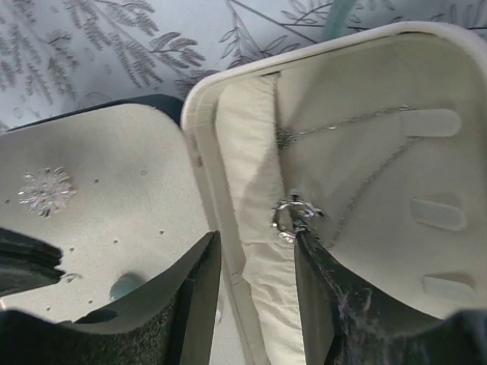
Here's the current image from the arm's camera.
Query: Someone sees this photo reflected in a mirror. Which half, right or left, should they look at to find the part of the case at (437,241)?
[a] left
[b] right
Result: a
Query: Does the right half of the photo contain more or less of the sparkly flower at (47,190) than the left half?
[a] more
[b] less
Result: b
